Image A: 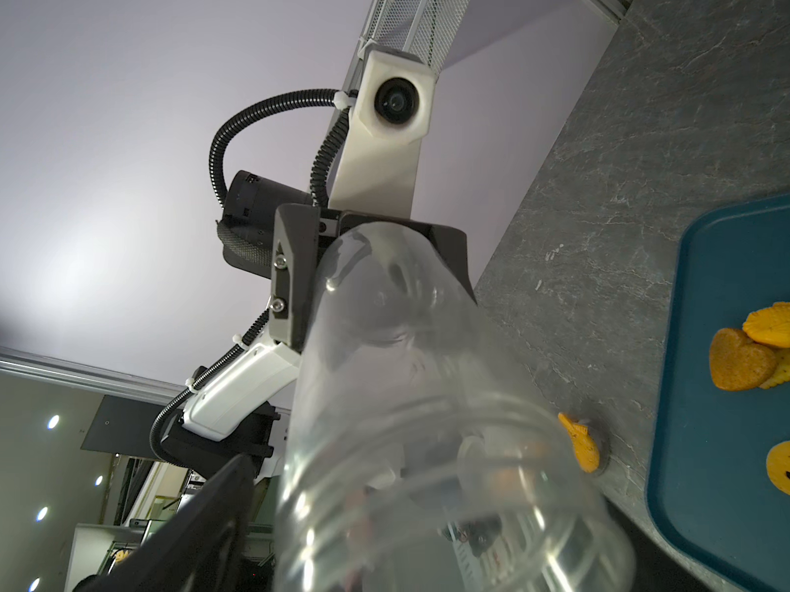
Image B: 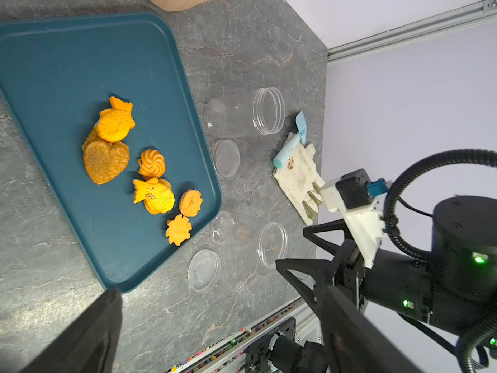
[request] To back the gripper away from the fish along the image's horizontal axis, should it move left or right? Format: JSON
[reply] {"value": "right"}
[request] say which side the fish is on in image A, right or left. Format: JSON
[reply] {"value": "right"}
